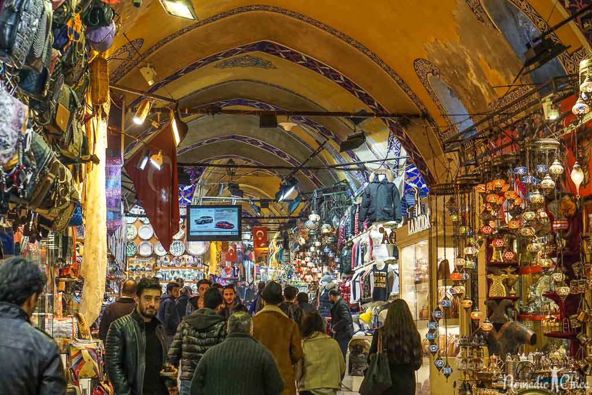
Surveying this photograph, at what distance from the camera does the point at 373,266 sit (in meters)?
16.5

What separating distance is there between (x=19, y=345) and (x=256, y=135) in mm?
19561

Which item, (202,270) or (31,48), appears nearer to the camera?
(31,48)

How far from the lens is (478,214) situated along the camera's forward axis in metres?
11.5

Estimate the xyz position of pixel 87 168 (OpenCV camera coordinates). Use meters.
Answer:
(-1.74, -0.25, 7.09)

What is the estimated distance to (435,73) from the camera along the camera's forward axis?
38.4ft

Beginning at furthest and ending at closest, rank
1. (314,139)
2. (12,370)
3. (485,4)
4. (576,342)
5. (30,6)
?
(314,139) → (485,4) → (576,342) → (30,6) → (12,370)

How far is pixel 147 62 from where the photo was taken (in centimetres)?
1213

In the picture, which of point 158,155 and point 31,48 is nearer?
point 31,48

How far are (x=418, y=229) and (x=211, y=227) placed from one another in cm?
731

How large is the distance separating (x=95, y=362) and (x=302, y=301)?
6.29 meters

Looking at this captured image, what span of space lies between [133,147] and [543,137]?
9.65m

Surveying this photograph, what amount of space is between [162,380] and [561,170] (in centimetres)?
369

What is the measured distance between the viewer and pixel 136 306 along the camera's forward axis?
5762mm

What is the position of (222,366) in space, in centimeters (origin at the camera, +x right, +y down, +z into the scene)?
(-42, 97, 487)

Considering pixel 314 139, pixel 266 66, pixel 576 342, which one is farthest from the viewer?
pixel 314 139

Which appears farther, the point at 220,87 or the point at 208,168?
the point at 208,168

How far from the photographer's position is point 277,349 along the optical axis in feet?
22.4

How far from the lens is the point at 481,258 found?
37.5 ft

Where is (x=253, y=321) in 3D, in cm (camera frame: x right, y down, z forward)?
(-35, 101, 694)

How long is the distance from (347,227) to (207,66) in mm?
6952

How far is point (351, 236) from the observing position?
19734 millimetres

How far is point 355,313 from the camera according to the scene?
18297mm
